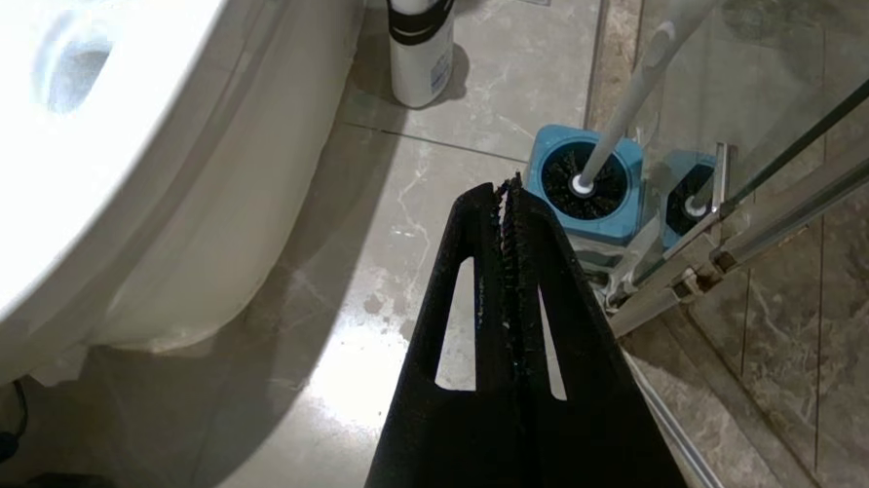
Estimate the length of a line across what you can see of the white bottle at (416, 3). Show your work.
Physical size ≈ 6.7 cm
Edges: (386, 2), (453, 5)
Size in pixels = √((453 - 386)² + (5 - 2)²) = 67 px
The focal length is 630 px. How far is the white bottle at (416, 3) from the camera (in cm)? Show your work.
Distance from the camera = focal length × physical size / size in pixels = 630 × 6.7 / 67 = 63.0 cm
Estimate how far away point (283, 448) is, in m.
0.642
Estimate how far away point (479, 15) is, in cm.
82.6
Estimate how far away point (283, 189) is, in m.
0.664
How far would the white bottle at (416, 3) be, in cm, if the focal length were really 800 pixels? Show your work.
Distance from the camera = focal length × physical size / size in pixels = 800 × 6.7 / 67 = 80.0 cm
